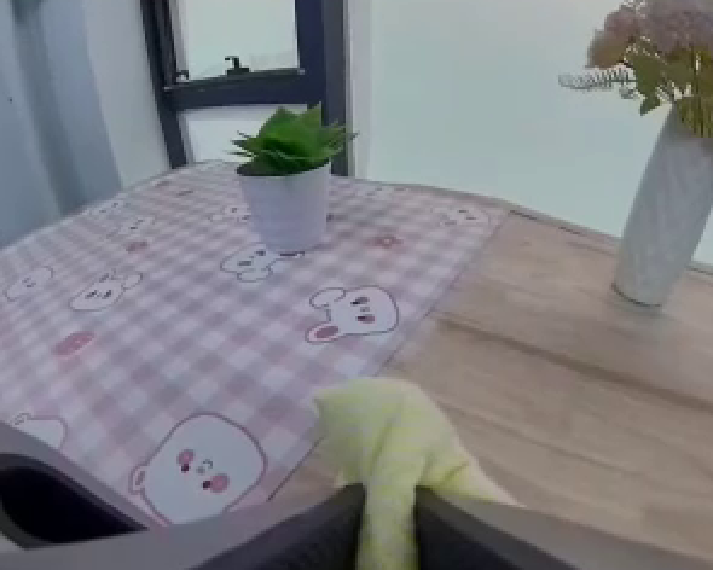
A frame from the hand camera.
45 cm — is pixel (x=600, y=153) closer than that to the camera? Return a boolean.
Answer: False
I want to know how far the pale yellow cloth at (x=383, y=493) is from the camera. Give it in centimeters. A rough figure will do.
Answer: 10 cm
In the actual world, the pale yellow cloth at (x=383, y=493) is how far from pixel (x=441, y=10) in centimeters? A rough figure will do.
Answer: 105 cm
Tell me: pixel (x=685, y=37) or pixel (x=673, y=105), which is nearer the camera?
Answer: Pixel (x=685, y=37)
